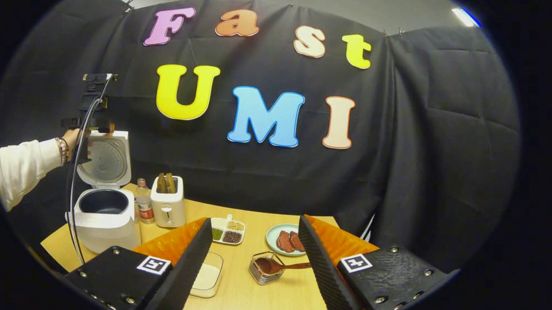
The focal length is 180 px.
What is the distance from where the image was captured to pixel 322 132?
2.829 feet

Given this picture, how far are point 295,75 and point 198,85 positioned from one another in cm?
46.5

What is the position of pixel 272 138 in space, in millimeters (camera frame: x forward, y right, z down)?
(836, -15, -86)

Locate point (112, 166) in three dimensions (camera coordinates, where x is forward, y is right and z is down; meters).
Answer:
(0.420, -0.557, 0.061)

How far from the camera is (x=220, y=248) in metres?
0.529

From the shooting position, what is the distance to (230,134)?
0.806 meters

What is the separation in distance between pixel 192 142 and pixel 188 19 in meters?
0.762

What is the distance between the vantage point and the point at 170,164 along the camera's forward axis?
0.792 m

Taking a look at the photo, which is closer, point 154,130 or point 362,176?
point 154,130

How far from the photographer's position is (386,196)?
82.5 centimetres

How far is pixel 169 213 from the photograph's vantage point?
1.725 feet

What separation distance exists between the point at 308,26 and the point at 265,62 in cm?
39.1

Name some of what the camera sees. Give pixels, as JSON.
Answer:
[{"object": "table", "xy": [253, 297]}]

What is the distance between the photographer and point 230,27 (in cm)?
65.9

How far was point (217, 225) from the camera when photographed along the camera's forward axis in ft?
2.096

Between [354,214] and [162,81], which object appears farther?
[354,214]

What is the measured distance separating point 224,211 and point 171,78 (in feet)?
2.488

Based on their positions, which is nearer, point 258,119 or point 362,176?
point 258,119
